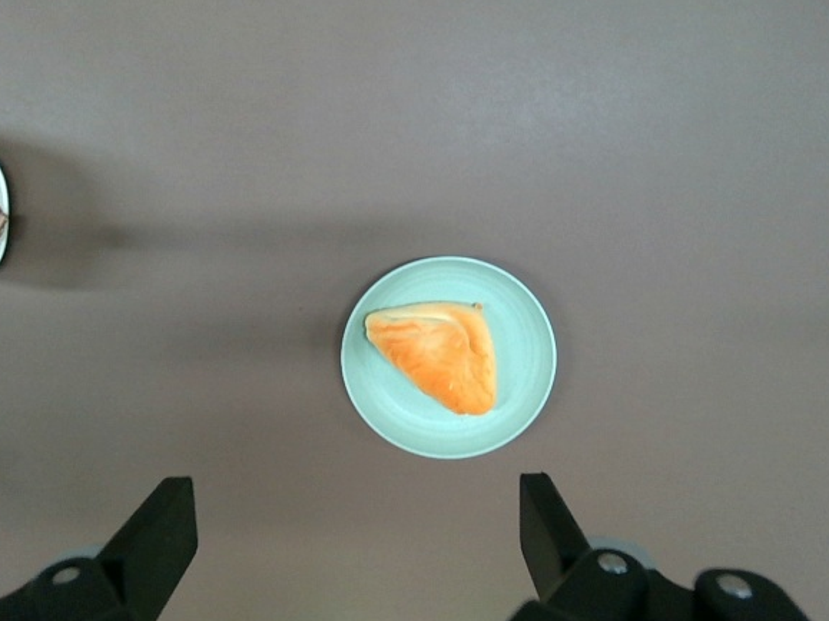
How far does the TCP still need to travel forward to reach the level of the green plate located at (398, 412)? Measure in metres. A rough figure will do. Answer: 0.37
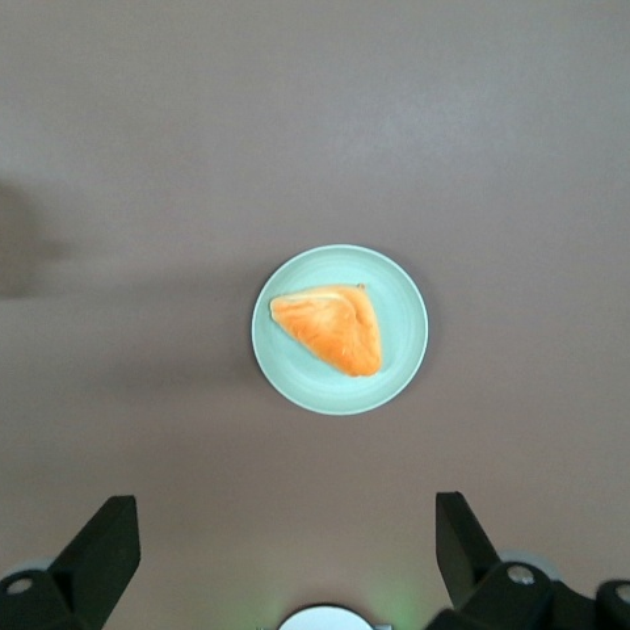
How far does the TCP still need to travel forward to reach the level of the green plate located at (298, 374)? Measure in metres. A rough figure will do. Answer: 0.43
